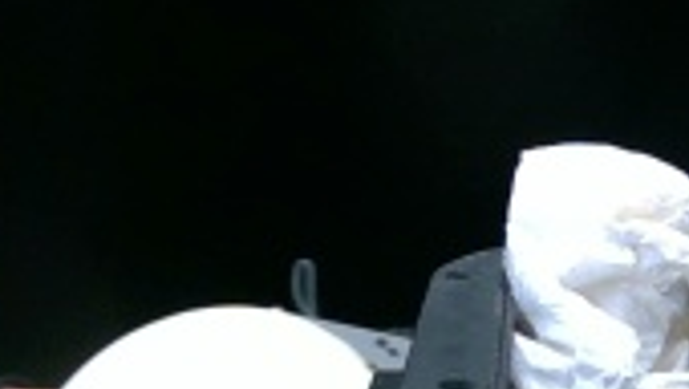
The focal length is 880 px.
1. Find the crumpled white paper wad. Give the pixel, then the depth in centimetres.
(614, 305), 9.0 centimeters
